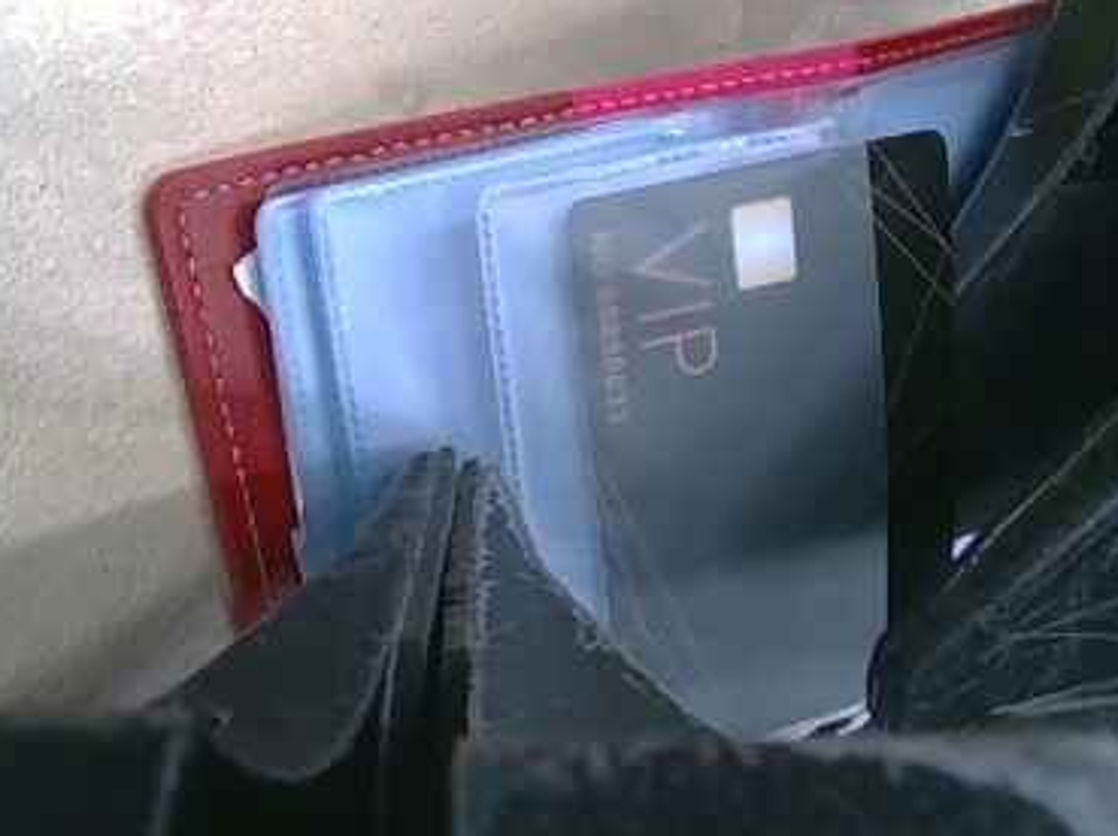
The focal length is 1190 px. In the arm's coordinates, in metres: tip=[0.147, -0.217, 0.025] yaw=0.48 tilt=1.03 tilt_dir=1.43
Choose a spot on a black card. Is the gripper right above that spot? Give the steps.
Black card: pixel (758, 304)
Going straight down, the gripper lands at: (371, 464)
Gap right in the picture ≈ 0.032 m
Gap up in the picture ≈ 0.023 m
Picture right, in the arm's axes = (cos(yaw), sin(yaw)) = (cos(0.48), sin(0.48)) = (0.887, 0.462)
Picture up, in the arm's axes = (-sin(yaw), cos(yaw)) = (-0.462, 0.887)
Move = gap right × picture right + gap up × picture up = 0.032 × (0.887, 0.462) + 0.023 × (-0.462, 0.887) = (0.018, 0.035) m
Goal = tip + move = (0.147, -0.217) + (0.018, 0.035) = (0.165, -0.182) m
Distance to move = √(0.018² + 0.035²) = 0.039 m
Lined up (within 0.02 m)? 0.039 ≥ 0.02, so no
